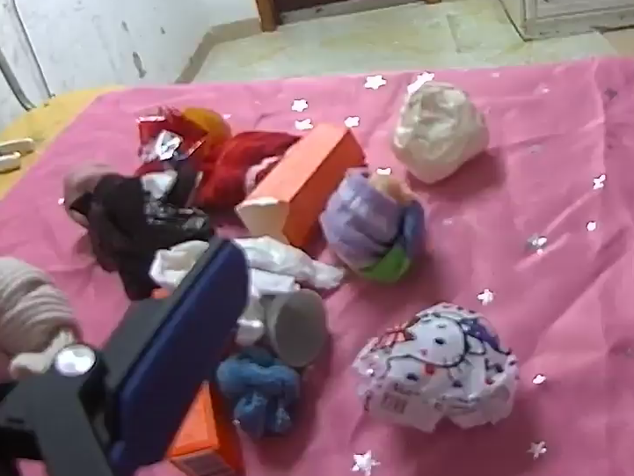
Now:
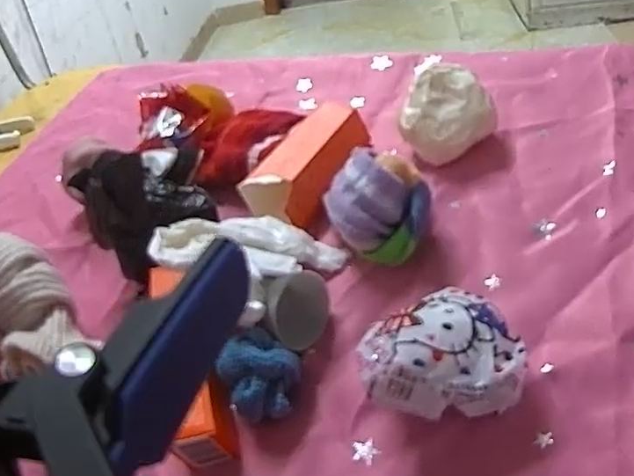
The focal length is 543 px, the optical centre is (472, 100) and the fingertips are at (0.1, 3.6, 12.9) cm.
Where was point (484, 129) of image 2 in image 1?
[476, 147]
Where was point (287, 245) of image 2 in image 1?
[285, 264]
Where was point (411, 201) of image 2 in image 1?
[405, 221]
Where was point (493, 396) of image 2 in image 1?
[486, 408]
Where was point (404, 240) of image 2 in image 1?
[398, 258]
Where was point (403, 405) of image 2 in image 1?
[398, 418]
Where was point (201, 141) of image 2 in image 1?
[200, 163]
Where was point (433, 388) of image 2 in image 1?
[426, 401]
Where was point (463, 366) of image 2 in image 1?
[455, 379]
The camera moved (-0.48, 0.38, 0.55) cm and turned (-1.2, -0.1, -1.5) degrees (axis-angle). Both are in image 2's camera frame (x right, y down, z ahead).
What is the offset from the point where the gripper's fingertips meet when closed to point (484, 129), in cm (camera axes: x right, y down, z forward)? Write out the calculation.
Match in image 1: (476, 147)
Lens distortion: small
With the camera's turn undone = (476, 147) rotated by (1.2, 0.1, 1.5) degrees = (476, 136)
Shift in x = 476 - 484 = -8 px, too small to triangulate
Estimated depth ≈ 30.4 cm
Right of the camera = (x - centre x) * depth / focal length = (484 - 472) * 30.4 / 543 = 0.7 cm
Down from the camera = (y - centre y) * depth / focal length = (129 - 100) * 30.4 / 543 = 1.6 cm
From the fingertips = (right, down, depth) - fingertips = (0.7, 1.6, 30.4) - (0.1, 3.6, 12.9) = (0.6, -2.0, 17.5) cm
Would closing now pinch that exact spot? no
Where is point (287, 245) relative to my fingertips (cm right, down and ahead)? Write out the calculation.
Match in image 1: (285, 264)
Lens distortion: too large to triangulate
Estimated depth ≈ 22.4 cm
Right of the camera ≈ -8.1 cm
Down from the camera ≈ 6.4 cm
From the fingertips = (right, down, depth) - fingertips = (-8.1, 6.4, 22.4) - (0.1, 3.6, 12.9) = (-8.2, 2.8, 9.5) cm
Would closing now pinch that exact spot? no
